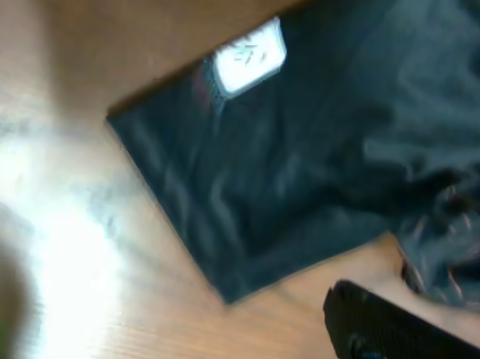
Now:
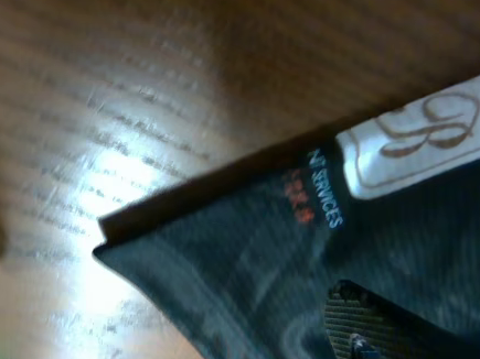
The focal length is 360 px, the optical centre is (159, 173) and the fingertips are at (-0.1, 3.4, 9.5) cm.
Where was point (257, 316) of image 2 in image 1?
[192, 176]
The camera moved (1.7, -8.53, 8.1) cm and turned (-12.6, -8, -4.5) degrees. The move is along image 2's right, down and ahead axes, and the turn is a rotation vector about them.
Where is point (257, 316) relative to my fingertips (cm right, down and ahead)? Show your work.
In image 1: (192, 176)
Lens distortion: small
Without the rotation = (192, 176) rotated by (12.6, 8, 4.5) degrees = (248, 100)
Parallax in y = 100 - 316 = -216 px
Pixels from centre = 100 - 173 = -73 px
Depth = (focal length × move down - pixels from centre × move ahead) / parallax = (360 × (-8.53) - (-73) × 8.1) / (-216) = (-3070.8 - (-591.3)) / (-216) = -2479.5 / (-216) = 11.5 cm
Right of the camera = (x - centre x) × depth / focal length = (257 - 159) × 11.5 / 360 = 3.1 cm
Down from the camera = (y - centre y) × depth / focal length = (316 - 173) × 11.5 / 360 = 4.6 cm
From the fingertips = (right, down, depth) - fingertips = (3.1, 4.6, 11.5) - (-0.1, 3.4, 9.5) = (3.2, 1.2, 2.0) cm
Between the fingers? no
